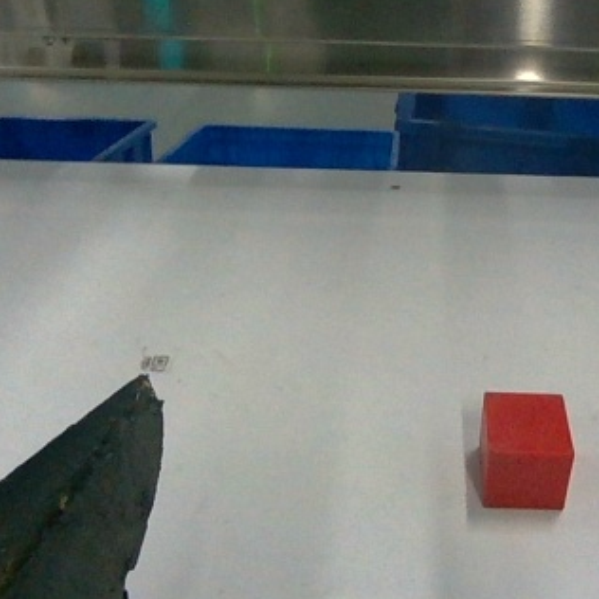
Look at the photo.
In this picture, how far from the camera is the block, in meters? Approx. 0.313 m.
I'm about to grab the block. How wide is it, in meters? Approx. 0.038 m.
